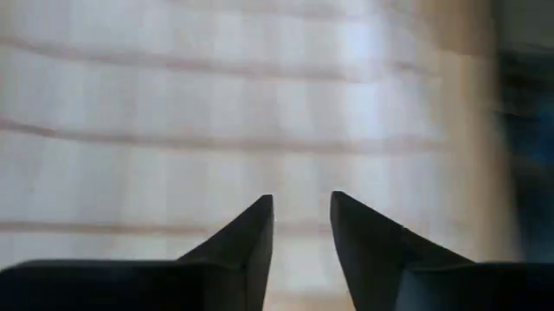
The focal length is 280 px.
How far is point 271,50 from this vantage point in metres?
0.240

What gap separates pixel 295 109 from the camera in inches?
9.07

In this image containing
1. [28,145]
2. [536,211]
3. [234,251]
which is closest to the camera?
[234,251]

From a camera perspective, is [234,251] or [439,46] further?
[439,46]

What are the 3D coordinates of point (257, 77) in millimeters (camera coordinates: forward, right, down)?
(232, -18, -67)

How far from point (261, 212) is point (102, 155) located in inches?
6.69

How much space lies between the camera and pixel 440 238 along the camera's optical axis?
0.728 feet

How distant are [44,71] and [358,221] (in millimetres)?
253

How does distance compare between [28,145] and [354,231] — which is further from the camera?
[28,145]

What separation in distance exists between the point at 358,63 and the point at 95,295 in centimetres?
25.5

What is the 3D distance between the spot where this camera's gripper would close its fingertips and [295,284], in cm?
11.5

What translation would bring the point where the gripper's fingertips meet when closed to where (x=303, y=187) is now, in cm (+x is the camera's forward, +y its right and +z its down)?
(10.7, 0.9, 0.3)

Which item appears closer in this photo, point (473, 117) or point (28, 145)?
point (28, 145)

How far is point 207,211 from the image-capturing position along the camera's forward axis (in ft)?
0.665

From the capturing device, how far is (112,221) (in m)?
0.192

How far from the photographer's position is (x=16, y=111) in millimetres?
200

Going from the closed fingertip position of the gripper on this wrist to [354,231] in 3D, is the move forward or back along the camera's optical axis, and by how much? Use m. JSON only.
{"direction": "back", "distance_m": 0.030}

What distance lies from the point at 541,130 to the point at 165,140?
30.4 centimetres

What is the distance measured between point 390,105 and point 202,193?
173mm

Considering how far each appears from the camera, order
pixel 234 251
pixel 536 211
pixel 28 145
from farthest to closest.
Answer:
pixel 536 211 > pixel 28 145 > pixel 234 251

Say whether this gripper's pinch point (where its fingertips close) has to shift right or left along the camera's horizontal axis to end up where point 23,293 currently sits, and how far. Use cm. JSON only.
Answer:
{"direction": "left", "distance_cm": 4.1}

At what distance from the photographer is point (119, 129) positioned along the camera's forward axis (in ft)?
0.680

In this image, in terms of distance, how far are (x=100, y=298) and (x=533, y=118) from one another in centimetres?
31.3

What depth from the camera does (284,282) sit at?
0.199 metres

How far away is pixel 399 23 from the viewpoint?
265 millimetres

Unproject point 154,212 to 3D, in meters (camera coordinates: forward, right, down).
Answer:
(0.197, -0.088, 0.038)

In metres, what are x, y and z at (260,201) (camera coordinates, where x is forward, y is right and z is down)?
(0.096, -0.006, 0.015)
